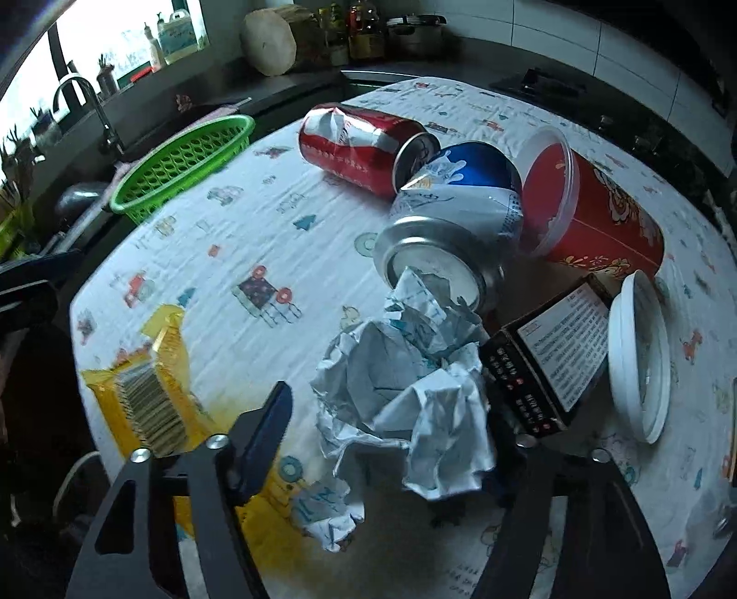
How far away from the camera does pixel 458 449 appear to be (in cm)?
8.0

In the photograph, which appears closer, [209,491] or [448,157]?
[209,491]

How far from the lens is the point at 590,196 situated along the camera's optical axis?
0.101 meters

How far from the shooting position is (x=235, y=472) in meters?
0.063

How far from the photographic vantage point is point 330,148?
0.623 feet

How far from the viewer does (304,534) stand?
3.94 inches

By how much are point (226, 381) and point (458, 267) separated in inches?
5.26

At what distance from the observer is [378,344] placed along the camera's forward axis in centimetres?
10.6

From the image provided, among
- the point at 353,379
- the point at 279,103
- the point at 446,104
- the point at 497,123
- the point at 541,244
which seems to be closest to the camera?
the point at 353,379

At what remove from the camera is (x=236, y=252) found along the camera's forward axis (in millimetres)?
196

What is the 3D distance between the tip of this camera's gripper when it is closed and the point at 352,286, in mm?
67

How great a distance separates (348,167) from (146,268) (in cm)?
20.3

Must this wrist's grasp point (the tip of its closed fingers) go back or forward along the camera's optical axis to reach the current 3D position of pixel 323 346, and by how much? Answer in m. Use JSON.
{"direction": "forward", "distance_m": 0.021}

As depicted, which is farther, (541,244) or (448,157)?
(448,157)

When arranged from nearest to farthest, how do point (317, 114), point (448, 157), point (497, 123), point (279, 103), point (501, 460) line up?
point (501, 460), point (448, 157), point (317, 114), point (497, 123), point (279, 103)

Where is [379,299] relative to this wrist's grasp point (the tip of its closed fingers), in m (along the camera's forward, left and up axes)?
(0.033, -0.006, 0.045)

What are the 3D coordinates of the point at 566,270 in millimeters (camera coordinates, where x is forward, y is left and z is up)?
(163, -141, 31)

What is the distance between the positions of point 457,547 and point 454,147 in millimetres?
218

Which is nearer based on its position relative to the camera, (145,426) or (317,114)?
(145,426)

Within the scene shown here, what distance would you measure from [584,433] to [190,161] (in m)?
0.678

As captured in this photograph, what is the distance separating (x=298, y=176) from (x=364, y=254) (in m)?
0.129

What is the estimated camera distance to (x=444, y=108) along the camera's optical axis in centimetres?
33.3

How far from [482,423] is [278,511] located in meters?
0.102

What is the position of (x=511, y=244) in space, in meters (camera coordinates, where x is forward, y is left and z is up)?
(0.111, -0.064, 0.031)

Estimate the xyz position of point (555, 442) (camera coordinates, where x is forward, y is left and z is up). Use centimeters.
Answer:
(11.0, -9.5, -6.5)

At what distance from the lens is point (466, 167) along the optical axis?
140mm

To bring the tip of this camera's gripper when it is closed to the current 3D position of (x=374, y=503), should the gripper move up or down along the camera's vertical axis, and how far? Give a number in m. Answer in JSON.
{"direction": "down", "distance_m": 0.048}
